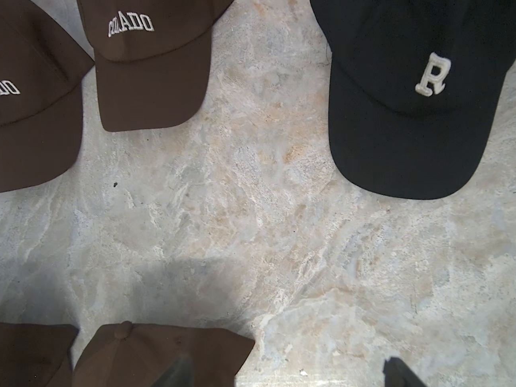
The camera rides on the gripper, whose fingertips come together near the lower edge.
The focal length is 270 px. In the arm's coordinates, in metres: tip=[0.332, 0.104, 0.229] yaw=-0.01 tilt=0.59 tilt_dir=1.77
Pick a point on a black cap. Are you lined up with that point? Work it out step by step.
Black cap: at (427, 42)
Going straight down, the gripper lands at: (320, 290)
Error right in the image ≈ 0.098 m
Error up in the image ≈ 0.208 m
Image right, in the arm's axes = (cos(yaw), sin(yaw)) = (cos(-0.01), sin(-0.01)) = (1.000, -0.010)
Image up, in the arm's axes = (-sin(yaw), cos(yaw)) = (0.010, 1.000)
Move = error right · image right + error up · image up = 0.098 · (1.000, -0.010) + 0.208 · (0.010, 1.000) = (0.100, 0.207) m
Goal = tip + move = (0.332, 0.104) + (0.100, 0.207) = (0.432, 0.311) m
Distance to move = √(0.100² + 0.207²) = 0.230 m
Lined up (within 0.02 m)? 0.230 ≥ 0.02, so no
